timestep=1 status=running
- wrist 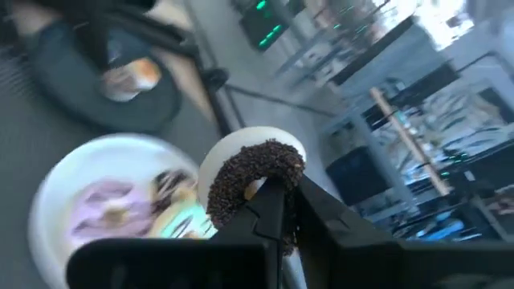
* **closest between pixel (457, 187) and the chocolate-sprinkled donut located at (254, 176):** the chocolate-sprinkled donut located at (254, 176)
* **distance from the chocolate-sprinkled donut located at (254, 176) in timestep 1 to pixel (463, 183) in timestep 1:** 12.4 ft
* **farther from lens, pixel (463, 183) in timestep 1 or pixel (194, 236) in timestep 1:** pixel (463, 183) in timestep 1
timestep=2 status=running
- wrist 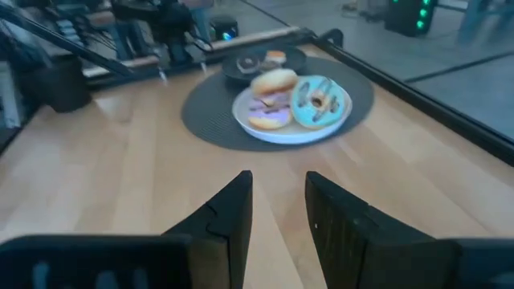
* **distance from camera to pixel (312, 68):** 1.9 ft
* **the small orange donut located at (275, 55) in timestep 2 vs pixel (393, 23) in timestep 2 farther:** pixel (393, 23) in timestep 2
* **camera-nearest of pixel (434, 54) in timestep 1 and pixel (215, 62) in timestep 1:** pixel (215, 62) in timestep 1
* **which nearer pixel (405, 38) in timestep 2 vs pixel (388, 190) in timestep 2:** pixel (388, 190) in timestep 2
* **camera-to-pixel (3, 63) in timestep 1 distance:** 0.9 ft
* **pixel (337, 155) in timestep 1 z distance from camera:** 11.4 ft
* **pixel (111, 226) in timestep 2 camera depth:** 1.0 ft
